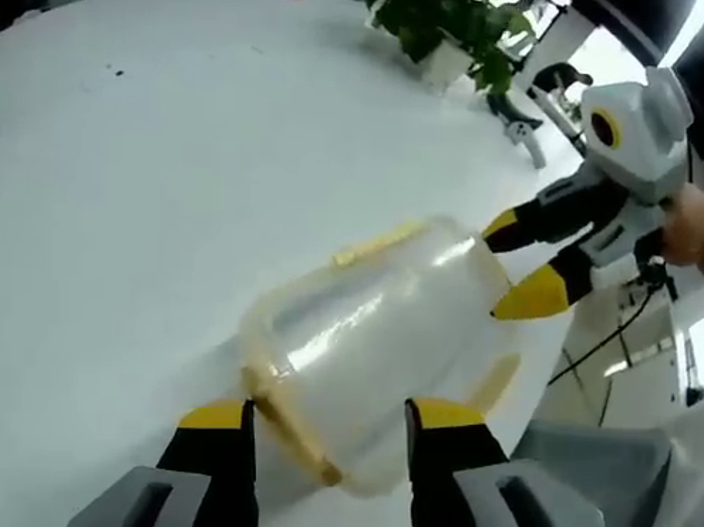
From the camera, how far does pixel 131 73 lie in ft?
0.79

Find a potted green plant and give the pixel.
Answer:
(447, 12)

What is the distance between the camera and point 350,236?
25.8cm

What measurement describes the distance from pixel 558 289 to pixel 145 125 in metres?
0.36

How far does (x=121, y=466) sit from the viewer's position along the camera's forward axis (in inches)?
4.17

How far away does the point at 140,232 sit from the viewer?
0.582 feet

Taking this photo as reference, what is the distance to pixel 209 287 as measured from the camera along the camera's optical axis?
185 millimetres

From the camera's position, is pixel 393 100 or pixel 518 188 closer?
pixel 393 100

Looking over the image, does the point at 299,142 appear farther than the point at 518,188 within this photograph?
No

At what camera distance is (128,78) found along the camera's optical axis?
23.4 centimetres

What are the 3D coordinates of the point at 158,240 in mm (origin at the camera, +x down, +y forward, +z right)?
(-16, 182, -136)

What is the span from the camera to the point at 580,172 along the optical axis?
0.18m

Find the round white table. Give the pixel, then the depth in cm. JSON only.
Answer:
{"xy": [83, 232], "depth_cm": 15.5}

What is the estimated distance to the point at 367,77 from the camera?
44.2 centimetres

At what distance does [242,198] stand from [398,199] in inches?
6.28

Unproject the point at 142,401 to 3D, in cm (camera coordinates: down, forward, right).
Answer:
(8.2, 13.3, -12.2)

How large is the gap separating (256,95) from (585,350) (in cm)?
268.9

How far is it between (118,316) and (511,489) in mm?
211

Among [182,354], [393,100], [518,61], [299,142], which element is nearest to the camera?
[182,354]
